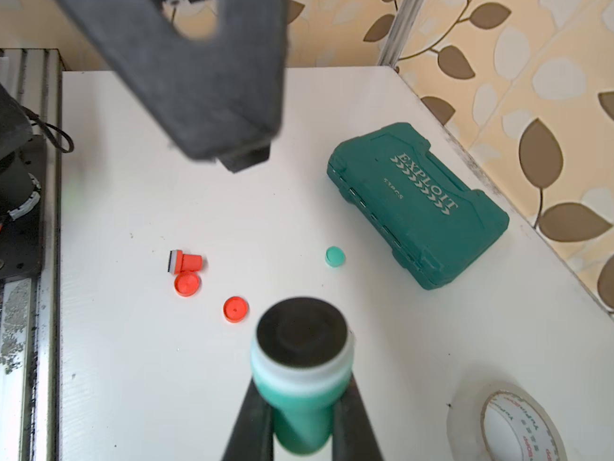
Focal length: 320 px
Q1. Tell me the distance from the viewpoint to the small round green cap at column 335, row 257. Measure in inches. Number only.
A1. 17.1

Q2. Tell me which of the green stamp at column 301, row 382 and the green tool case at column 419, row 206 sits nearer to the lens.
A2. green stamp

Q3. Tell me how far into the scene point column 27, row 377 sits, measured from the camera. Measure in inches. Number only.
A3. 11.7

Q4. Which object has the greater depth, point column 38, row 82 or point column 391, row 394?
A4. point column 38, row 82

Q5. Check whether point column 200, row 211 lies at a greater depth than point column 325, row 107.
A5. No.

